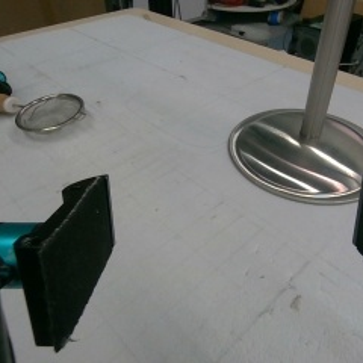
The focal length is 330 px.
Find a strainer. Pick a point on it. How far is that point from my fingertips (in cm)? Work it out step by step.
Where the fingertips would meet: at (225, 200), depth: about 11.2 cm
Strainer: at (50, 112), depth: about 37.0 cm
Ahead = object depth - fingertip depth = 37.0 - 11.2 = 25.8 cm
Right of the fingertips: about -17.7 cm
Down from the fingertips: about -8.4 cm
Distance = sqrt(ahead^2 + right^2 + down^2) = sqrt(25.8^2 + (-17.7)^2 + (-8.4)^2) = 32.4 cm
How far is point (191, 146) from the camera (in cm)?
32.2
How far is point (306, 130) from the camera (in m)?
0.300
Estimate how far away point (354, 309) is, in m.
0.194
